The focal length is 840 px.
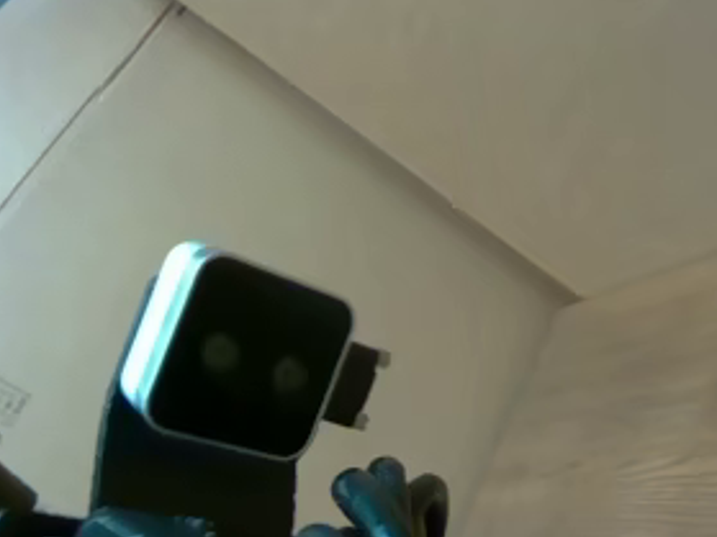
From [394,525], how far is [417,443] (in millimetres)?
982

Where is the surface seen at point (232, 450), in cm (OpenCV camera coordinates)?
(-2.9, 4.3, 19.8)

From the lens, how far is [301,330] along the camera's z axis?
0.656ft

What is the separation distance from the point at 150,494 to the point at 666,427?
0.684m

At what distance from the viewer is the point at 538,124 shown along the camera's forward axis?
85.8 cm

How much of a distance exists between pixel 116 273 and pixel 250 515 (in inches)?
28.83

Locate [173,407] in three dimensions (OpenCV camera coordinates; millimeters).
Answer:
(-40, 31, 187)

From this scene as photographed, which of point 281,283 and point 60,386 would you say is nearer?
point 281,283

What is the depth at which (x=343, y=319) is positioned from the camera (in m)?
0.204

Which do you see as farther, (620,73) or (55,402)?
(55,402)

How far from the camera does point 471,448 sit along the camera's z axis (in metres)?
1.084

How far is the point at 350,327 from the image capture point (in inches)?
8.07

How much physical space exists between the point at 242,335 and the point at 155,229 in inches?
29.83

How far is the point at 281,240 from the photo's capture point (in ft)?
3.299

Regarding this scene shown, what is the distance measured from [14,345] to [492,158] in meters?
0.533

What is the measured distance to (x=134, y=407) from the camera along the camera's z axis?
0.614ft

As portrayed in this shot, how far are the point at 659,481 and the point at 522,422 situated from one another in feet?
1.100

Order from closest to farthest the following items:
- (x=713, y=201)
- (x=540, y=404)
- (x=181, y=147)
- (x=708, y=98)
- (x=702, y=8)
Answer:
(x=702, y=8)
(x=708, y=98)
(x=713, y=201)
(x=181, y=147)
(x=540, y=404)

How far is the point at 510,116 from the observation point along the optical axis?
87.5 centimetres

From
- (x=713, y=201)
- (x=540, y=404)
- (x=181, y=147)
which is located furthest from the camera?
(x=540, y=404)

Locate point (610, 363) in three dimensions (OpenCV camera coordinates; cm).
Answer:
(29.4, 11.1, 94.3)

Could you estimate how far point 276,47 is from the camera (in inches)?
38.91

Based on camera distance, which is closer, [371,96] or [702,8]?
[702,8]
